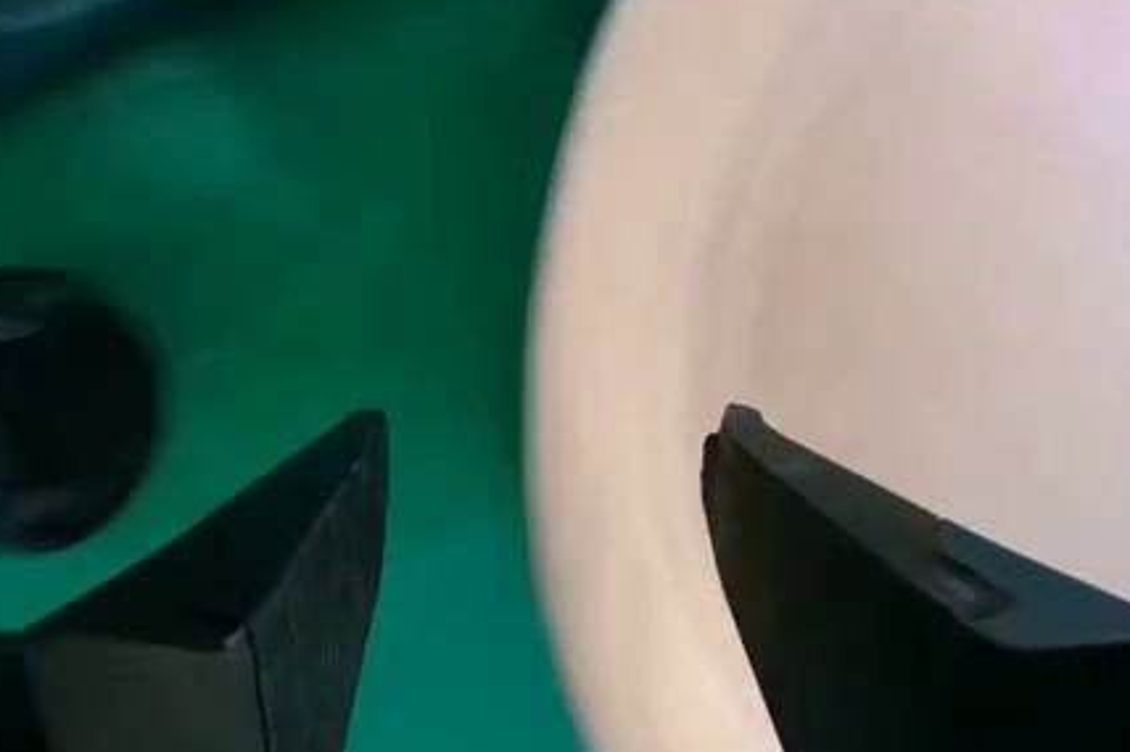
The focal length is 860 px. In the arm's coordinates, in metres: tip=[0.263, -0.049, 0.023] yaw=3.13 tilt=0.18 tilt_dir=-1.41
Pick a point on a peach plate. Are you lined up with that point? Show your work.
Peach plate: at (964, 156)
Spot straight below the gripper: (558, 409)
Error right in the picture: about 0.068 m
Error up in the picture: about 0.038 m
Picture right, in the arm's axes = (cos(yaw), sin(yaw)) = (cos(3.13), sin(3.13)) = (-1.000, 0.012)
Picture up, in the arm's axes = (-sin(yaw), cos(yaw)) = (-0.012, -1.000)
Move = error right * picture right + error up * picture up = 0.068 * (-1.000, 0.012) + 0.038 * (-0.012, -1.000) = (-0.068, -0.037) m
Goal = tip + move = (0.263, -0.049) + (-0.068, -0.037) = (0.195, -0.086) m
Distance to move = sqrt((-0.068)^2 + (-0.037)^2) = 0.077 m
Lined up (within 0.02 m)? 0.077 >= 0.02, so no
